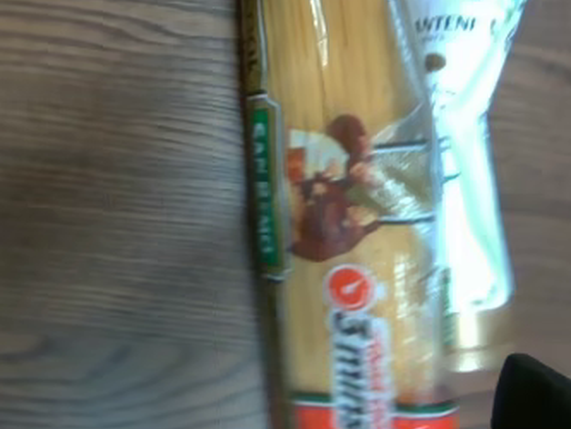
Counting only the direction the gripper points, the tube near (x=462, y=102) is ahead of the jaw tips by 15.0 cm.
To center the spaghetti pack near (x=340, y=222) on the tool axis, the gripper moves 5.0 cm to the right and 3.6 cm down.
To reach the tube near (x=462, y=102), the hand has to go right.
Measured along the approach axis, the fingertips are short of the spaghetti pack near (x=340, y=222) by 12.1 cm.
